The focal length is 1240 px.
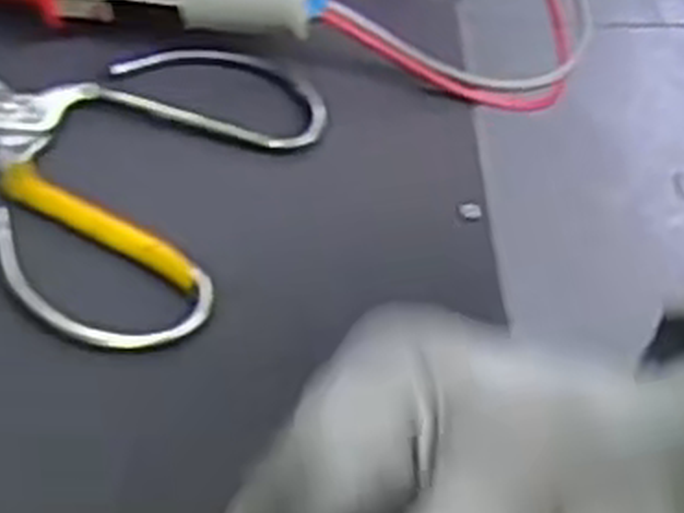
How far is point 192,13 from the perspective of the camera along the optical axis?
508 mm

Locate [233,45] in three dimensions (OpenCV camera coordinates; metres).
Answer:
(-0.046, -0.089, 0.518)

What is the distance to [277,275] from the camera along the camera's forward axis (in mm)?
459

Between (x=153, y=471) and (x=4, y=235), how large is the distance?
11.0 cm

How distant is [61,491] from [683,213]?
1.155 m

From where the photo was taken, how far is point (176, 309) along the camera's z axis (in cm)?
44.0

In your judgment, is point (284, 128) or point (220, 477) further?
point (284, 128)

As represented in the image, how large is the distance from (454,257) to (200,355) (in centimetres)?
10.7

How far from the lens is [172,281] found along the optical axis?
449 millimetres

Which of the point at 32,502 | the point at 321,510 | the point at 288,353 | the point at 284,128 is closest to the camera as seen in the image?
the point at 321,510

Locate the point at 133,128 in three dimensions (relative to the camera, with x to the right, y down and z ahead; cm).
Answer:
(-8.4, -5.1, 49.8)

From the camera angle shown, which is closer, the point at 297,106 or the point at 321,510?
the point at 321,510

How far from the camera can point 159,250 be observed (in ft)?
1.483

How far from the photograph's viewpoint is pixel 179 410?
1.383ft

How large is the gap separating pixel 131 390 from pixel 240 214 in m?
0.084

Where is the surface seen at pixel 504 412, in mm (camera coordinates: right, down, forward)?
(32, 30, 246)

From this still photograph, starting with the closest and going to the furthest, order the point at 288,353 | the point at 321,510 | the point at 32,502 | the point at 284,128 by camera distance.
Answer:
the point at 321,510 < the point at 32,502 < the point at 288,353 < the point at 284,128

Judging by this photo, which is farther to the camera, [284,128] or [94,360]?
[284,128]

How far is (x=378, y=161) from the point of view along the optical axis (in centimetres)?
50.6

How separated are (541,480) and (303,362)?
21.2 cm

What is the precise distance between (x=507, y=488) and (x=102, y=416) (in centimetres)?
21.5

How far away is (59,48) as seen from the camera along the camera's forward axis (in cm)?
52.6

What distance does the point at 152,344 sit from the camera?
0.434 meters
